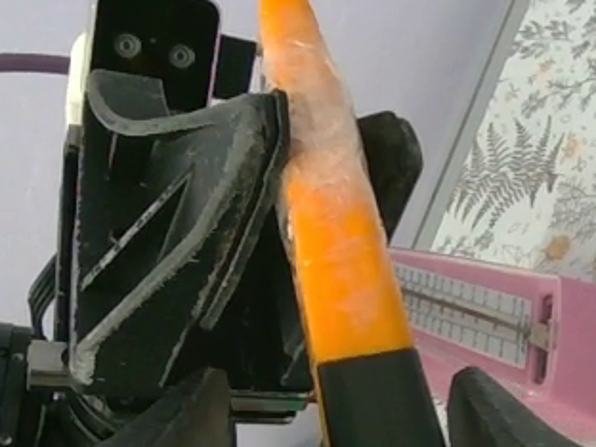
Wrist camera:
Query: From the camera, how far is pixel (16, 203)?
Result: 69.0 cm or so.
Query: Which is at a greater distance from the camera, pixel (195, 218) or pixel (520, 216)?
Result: Probably pixel (520, 216).
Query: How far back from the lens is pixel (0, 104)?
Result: Maybe 67.3 cm.
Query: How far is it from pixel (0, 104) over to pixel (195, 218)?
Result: ~55.9 cm
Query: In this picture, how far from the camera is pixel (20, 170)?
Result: Estimated at 68.8 cm.
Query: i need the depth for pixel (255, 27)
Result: It's 75.0 cm away.
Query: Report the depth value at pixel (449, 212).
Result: Roughly 72.4 cm.
